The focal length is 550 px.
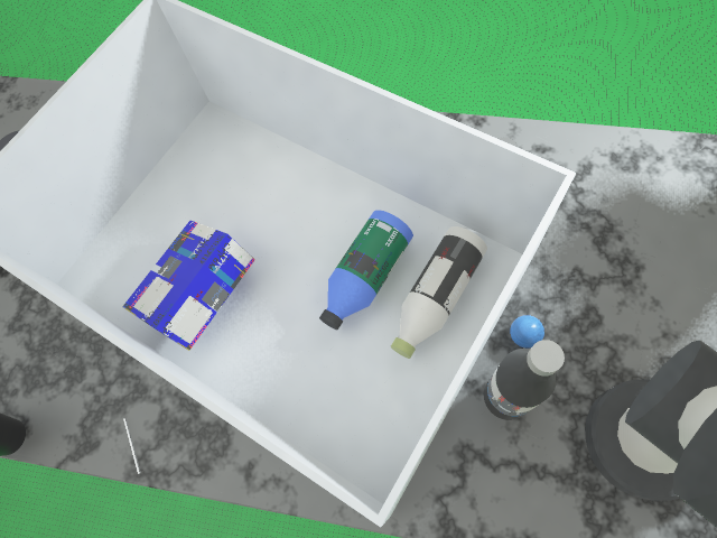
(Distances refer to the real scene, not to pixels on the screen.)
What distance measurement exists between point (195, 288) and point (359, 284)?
212 millimetres

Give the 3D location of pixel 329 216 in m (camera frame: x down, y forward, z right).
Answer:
(-0.079, 0.830, -0.043)

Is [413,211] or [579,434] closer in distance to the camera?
[579,434]

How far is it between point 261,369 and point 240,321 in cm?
7.8

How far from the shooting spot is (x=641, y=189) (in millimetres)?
803

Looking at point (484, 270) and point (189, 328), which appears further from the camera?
point (484, 270)

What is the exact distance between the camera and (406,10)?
2.233 m

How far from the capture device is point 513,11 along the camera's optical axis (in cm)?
217.9

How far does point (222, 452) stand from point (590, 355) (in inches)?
19.71

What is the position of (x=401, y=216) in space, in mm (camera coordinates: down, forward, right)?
(-78, 819, 65)

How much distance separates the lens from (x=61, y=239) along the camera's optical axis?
796mm

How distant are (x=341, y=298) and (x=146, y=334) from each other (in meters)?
0.295

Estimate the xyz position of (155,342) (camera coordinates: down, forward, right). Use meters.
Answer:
(0.105, 0.781, -0.290)

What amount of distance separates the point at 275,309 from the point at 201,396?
0.877 feet

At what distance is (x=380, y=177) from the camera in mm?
823

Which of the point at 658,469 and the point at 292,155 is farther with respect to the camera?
the point at 292,155

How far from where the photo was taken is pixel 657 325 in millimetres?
727

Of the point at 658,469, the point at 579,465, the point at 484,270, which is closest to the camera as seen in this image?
the point at 658,469

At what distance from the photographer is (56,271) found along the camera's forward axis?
818 millimetres

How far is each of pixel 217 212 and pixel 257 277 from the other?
0.131 metres

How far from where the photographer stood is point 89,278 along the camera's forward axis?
82.9cm

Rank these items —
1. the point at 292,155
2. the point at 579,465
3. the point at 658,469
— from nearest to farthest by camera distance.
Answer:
the point at 658,469, the point at 579,465, the point at 292,155

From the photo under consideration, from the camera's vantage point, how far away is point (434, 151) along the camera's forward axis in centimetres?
68.1
